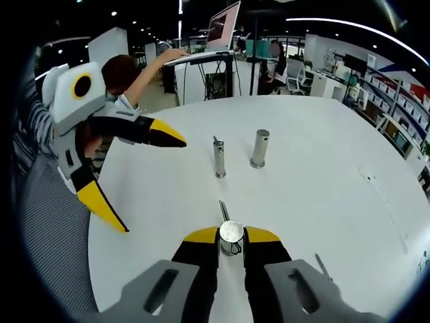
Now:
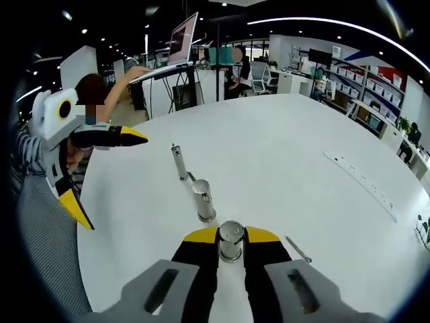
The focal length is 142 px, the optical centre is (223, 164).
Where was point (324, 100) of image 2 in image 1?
[355, 109]
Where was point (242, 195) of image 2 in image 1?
[280, 204]
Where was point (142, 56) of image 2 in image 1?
[175, 42]
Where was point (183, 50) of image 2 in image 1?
[224, 37]
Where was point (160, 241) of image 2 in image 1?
hidden
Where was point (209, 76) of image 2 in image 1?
[245, 68]
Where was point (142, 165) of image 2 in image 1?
[172, 153]
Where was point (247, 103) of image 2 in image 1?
[286, 102]
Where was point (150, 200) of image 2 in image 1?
[178, 194]
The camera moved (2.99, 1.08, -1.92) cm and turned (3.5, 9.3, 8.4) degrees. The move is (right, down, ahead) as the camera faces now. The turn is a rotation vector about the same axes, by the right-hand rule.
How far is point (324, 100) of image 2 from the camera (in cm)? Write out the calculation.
Same point in image 1: (355, 109)
Lens distortion: too large to triangulate
Depth ≈ 295.1 cm
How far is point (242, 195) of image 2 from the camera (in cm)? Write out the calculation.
Same point in image 1: (280, 204)
Lens distortion: too large to triangulate
Depth ≈ 21.8 cm
